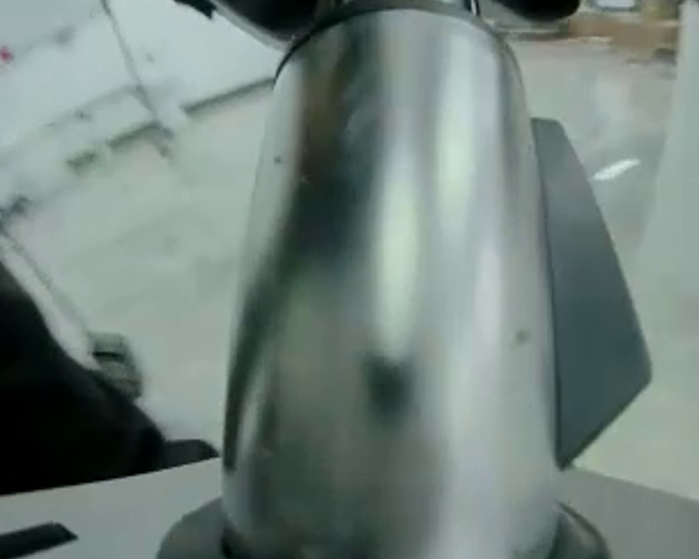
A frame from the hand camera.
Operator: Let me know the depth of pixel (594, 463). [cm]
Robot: Estimated at 30.3 cm.
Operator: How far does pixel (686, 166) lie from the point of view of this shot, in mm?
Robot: It's 354 mm away.
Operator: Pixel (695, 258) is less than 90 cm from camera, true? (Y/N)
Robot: Y
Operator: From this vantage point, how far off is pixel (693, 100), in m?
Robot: 0.301 m or so.
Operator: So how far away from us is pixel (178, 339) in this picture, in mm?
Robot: Around 643 mm.
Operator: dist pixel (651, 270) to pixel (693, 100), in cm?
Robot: Straight line: 28.6 cm.
